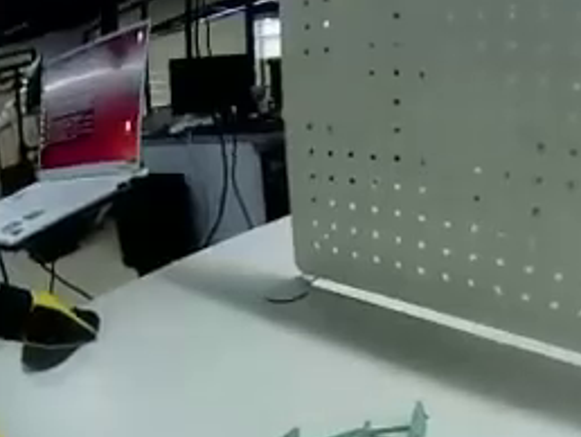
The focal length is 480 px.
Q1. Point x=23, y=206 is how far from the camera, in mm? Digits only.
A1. 712

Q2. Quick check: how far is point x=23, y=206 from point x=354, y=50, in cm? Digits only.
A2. 59.3

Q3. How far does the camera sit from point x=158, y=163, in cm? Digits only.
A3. 275.7

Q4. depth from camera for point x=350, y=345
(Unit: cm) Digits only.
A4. 40.9

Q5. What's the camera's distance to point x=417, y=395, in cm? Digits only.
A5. 32.9

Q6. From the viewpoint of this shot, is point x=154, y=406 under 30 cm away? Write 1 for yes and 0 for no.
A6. 0

